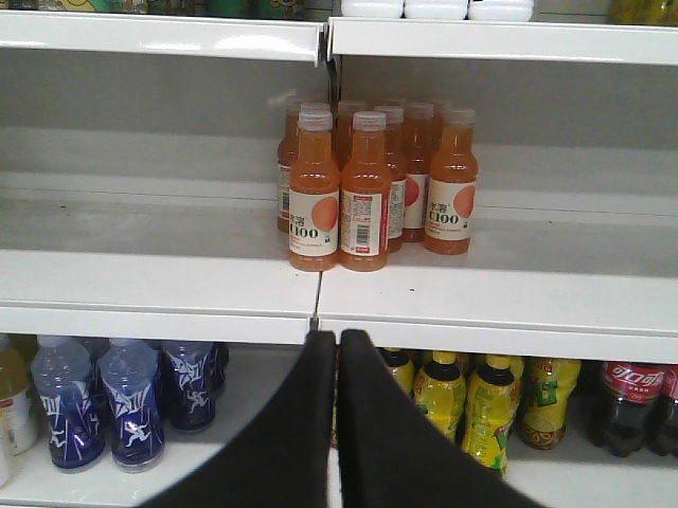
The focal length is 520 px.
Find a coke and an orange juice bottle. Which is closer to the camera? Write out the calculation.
Coke: pixel (629, 386), depth ≈ 73.4 cm
Orange juice bottle: pixel (366, 177), depth ≈ 62.6 cm
Comparison: 62.6 < 73.4
Answer: orange juice bottle
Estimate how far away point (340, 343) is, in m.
0.11
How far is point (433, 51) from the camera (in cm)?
44.7
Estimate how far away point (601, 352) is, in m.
0.56
